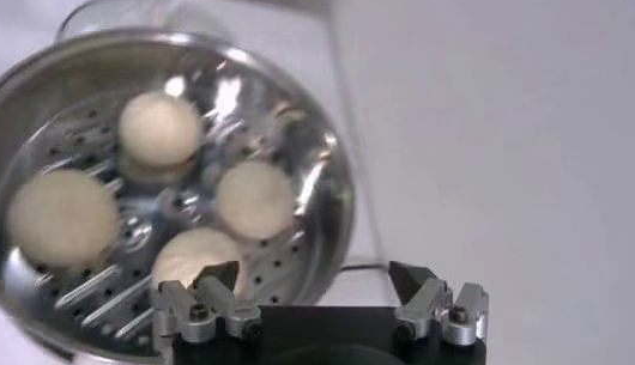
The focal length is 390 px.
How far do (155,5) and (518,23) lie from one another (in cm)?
57.9

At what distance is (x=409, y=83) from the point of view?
0.579 metres

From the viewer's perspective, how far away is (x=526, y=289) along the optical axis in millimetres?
371

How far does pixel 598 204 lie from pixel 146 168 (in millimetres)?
387

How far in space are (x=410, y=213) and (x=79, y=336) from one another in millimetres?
405

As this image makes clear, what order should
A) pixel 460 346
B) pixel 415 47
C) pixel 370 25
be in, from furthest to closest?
1. pixel 370 25
2. pixel 415 47
3. pixel 460 346

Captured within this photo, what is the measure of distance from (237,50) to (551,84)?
0.298m

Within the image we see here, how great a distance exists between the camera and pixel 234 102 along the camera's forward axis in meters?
0.427

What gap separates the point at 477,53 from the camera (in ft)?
1.505

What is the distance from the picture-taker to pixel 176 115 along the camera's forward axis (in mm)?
353

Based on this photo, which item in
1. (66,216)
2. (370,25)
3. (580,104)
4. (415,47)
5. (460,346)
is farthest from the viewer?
(370,25)

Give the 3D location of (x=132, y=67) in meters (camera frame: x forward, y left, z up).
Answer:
(0.375, 0.183, 0.114)

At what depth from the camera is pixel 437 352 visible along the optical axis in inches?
5.71

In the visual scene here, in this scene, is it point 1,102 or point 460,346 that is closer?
point 460,346

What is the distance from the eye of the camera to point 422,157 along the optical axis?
0.532m

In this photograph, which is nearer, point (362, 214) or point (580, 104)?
point (580, 104)

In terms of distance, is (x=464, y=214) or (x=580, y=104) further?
(x=464, y=214)

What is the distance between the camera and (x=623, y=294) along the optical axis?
299mm

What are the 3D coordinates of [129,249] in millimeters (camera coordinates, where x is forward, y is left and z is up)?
(321, 158, -56)

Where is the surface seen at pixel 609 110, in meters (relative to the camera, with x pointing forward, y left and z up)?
(0.320, -0.231, 0.057)

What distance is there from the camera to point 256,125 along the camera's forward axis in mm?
430

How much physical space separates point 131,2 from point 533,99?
2.094ft

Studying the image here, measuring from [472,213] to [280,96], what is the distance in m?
0.243
